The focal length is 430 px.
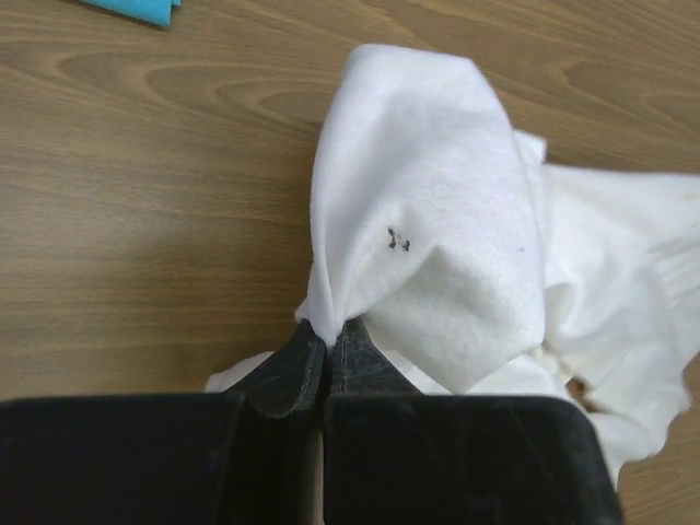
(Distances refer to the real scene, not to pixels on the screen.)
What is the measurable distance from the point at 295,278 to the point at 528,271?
14.3 centimetres

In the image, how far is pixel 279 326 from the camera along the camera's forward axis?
0.792ft

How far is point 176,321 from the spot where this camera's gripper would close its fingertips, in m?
0.109

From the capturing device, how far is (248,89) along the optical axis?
0.752 ft

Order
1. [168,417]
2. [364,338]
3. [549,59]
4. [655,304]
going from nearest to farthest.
[168,417], [364,338], [549,59], [655,304]

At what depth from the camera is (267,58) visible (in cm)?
23.3

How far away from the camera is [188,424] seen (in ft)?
0.106

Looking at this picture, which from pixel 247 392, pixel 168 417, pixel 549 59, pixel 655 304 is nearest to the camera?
pixel 168 417

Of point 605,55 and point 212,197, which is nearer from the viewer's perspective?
point 212,197

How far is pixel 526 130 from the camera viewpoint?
0.317m

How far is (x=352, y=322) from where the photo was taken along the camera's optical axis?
12.5 centimetres

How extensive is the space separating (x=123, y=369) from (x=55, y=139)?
11.2 cm

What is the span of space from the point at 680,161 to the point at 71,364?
1.677 feet

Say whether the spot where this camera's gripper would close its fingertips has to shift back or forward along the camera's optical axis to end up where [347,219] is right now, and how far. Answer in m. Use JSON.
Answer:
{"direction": "back", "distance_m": 0.022}

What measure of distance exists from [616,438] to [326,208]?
335mm

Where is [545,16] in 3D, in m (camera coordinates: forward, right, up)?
(0.321, 0.146, 0.191)

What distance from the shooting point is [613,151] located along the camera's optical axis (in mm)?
360

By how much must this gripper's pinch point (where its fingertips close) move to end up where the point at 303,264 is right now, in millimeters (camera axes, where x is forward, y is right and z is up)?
(97, -23, 19)

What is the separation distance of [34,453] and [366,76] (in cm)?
14.6

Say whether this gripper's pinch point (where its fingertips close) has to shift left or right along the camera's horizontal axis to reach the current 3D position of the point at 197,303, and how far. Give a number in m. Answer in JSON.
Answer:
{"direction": "left", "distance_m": 0.075}

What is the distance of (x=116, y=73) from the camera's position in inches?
7.96

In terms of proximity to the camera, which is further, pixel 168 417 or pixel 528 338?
pixel 528 338

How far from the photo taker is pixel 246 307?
0.233m

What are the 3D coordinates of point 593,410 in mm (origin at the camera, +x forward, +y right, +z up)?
(343, 194, -115)

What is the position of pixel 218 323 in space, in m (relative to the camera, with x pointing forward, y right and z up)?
(0.227, -0.071, -0.029)

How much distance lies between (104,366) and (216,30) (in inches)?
7.05

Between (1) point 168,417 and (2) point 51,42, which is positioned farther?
(2) point 51,42
